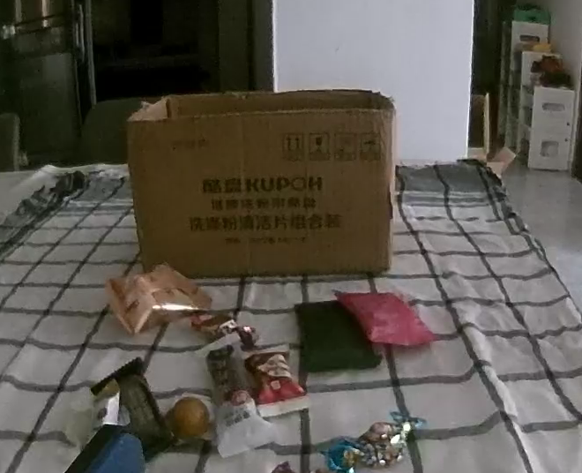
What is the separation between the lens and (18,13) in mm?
1745

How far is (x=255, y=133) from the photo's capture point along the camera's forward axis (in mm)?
440

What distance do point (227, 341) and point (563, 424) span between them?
230mm

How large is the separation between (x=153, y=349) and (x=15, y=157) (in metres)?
0.824

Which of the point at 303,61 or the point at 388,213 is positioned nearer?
the point at 388,213

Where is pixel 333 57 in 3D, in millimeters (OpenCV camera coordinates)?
(116, -529, 1550)

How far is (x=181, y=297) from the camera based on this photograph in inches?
16.96

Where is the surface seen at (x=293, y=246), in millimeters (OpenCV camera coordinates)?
(2, 9, 479)

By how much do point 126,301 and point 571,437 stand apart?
1.081 feet

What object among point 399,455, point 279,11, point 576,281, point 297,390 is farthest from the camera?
point 576,281

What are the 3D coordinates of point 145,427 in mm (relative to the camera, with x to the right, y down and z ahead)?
(-86, 107, 291)

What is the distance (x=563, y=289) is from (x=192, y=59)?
5.322ft

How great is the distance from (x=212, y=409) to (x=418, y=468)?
5.12 inches

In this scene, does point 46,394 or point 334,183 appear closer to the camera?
point 46,394

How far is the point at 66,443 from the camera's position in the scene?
0.971 feet

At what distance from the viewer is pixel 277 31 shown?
5.056 ft

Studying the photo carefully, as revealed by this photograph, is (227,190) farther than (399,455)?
Yes

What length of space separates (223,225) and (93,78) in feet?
5.191

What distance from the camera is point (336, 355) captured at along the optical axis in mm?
359

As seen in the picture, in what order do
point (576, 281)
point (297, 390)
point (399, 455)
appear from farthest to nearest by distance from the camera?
point (576, 281)
point (297, 390)
point (399, 455)

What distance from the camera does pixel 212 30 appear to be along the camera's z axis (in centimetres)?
174.3

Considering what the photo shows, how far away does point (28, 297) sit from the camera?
0.480 metres

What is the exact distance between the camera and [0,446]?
0.291m
